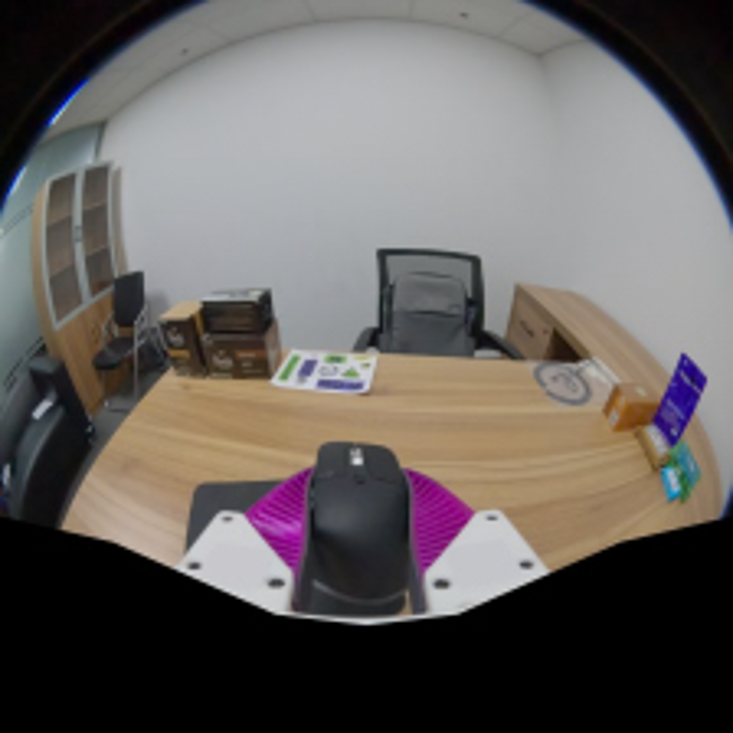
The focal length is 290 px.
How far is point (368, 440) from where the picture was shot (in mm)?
436

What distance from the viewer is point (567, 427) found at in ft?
1.437

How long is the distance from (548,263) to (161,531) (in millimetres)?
2121

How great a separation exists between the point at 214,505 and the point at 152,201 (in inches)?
91.07

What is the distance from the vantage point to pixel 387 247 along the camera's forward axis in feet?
5.225

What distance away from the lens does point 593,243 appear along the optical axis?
105.8 centimetres

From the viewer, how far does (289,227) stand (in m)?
1.562

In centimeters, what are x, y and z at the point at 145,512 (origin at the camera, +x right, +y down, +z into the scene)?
(-32.4, 21.5, 27.4)

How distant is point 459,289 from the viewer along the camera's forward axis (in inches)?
38.06

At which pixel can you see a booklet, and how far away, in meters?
(325, 371), 0.598 meters

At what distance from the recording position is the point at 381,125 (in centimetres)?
119.0

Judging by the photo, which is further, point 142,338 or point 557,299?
point 142,338

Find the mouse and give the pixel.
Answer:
(355, 525)

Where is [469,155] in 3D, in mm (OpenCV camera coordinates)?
(592, -1212, 1234)

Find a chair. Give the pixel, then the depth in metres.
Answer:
[430, 305], 0.981 metres

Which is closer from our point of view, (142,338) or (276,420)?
(276,420)

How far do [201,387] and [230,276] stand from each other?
1.487m

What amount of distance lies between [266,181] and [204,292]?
92.1 centimetres

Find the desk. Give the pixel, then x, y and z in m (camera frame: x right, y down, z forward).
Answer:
[296,443], at (-0.111, 0.122, 0.428)

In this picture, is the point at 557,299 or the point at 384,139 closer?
the point at 557,299

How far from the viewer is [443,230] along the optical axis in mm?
1506
